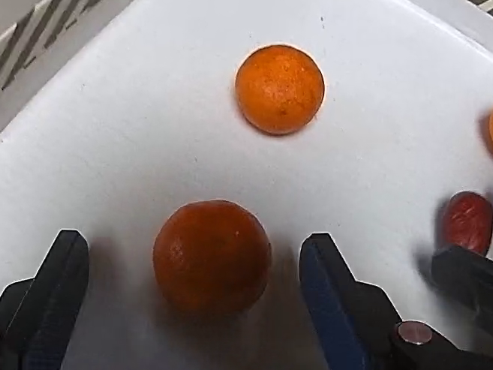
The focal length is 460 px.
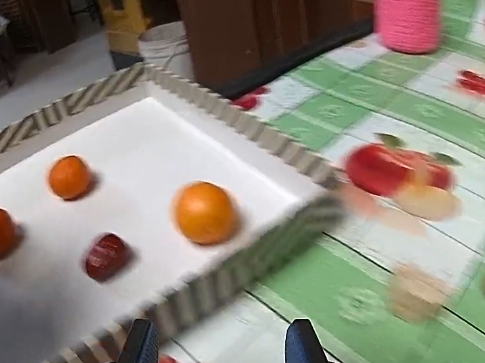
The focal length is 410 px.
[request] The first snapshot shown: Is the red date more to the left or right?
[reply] right
